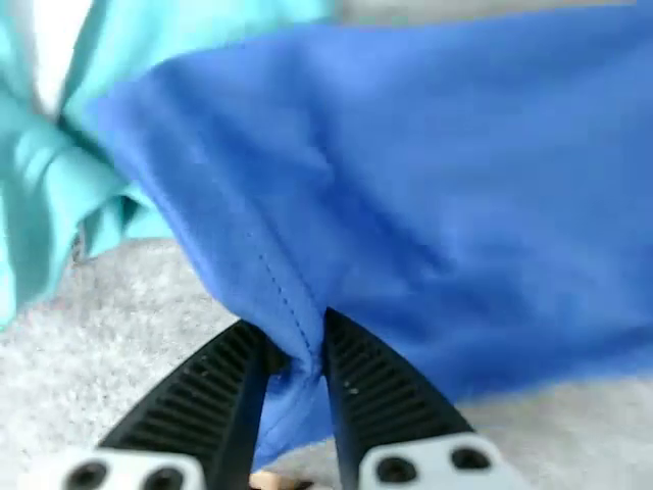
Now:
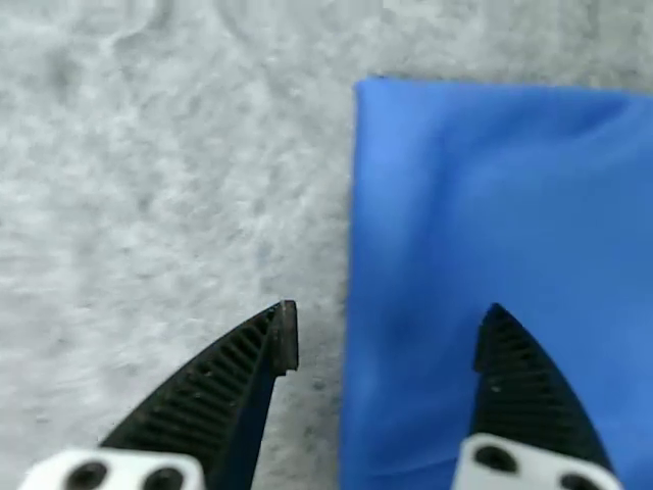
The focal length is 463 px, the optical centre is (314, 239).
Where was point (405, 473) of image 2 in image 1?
out of view
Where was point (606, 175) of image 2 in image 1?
out of view
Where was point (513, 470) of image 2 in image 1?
on the gripper
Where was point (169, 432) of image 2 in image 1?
on the gripper
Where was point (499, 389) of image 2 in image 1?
on the gripper
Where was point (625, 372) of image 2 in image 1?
out of view
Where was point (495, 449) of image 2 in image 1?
on the gripper
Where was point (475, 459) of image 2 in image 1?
on the gripper
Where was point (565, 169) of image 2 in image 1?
out of view
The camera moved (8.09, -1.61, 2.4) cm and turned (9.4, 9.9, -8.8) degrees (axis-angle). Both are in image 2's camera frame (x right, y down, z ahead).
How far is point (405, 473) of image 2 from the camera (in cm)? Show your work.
In image 1: out of view, so can't triangulate
Depth ≈ 16.3 cm
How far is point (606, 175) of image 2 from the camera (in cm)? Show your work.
In image 1: out of view, so can't triangulate
Depth ≈ 14.6 cm
